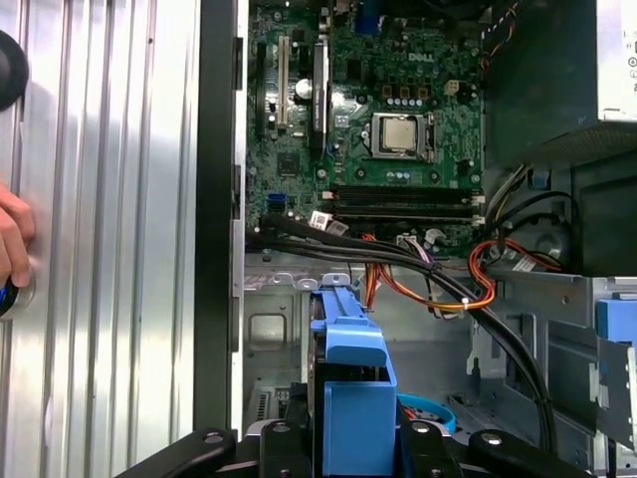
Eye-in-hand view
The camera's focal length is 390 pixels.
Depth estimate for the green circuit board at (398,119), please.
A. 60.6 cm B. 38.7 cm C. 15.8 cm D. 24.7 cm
B
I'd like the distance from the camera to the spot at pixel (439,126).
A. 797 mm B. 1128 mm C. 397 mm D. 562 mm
C
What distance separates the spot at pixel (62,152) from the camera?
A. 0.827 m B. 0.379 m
B
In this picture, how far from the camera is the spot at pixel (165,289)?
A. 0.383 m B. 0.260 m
A
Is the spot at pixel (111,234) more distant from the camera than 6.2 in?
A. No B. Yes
B
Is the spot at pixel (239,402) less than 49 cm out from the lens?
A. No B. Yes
B
